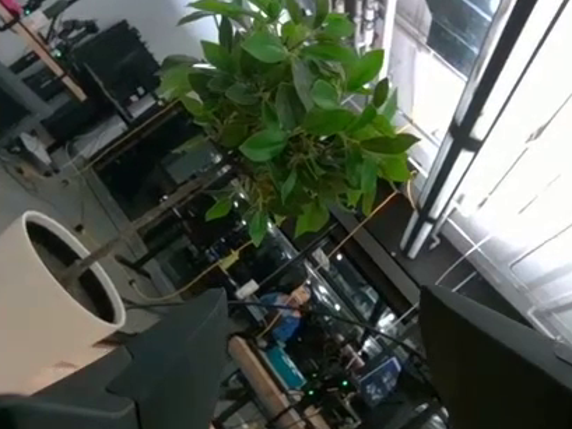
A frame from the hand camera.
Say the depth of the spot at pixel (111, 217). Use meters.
5.18
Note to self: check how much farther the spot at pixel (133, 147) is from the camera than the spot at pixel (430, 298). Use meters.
4.79
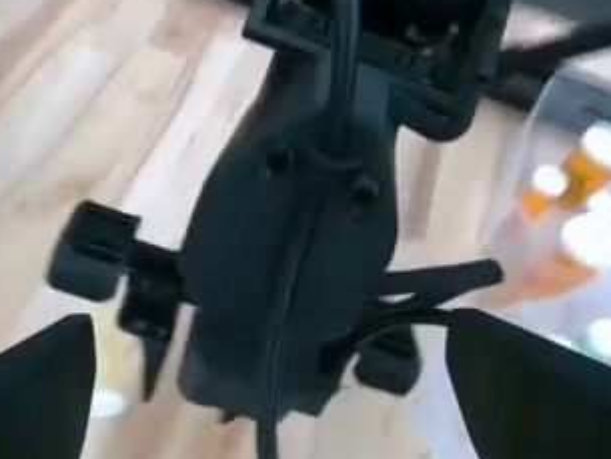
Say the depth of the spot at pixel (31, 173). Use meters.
0.50
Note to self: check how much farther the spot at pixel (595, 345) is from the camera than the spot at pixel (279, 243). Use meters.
0.30
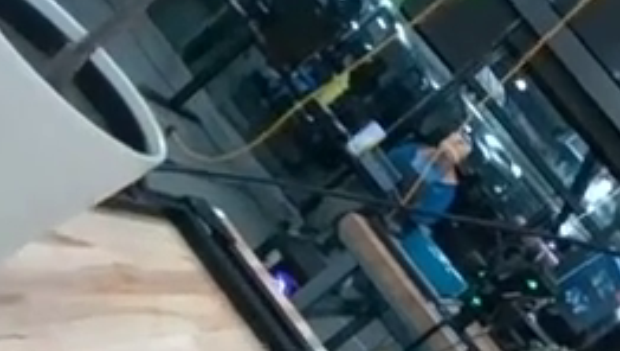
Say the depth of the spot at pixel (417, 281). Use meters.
2.46
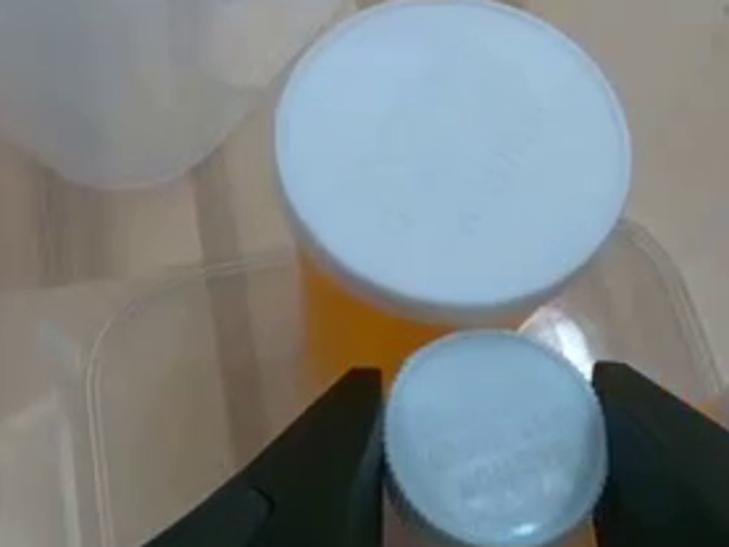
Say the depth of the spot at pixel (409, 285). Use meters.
0.10
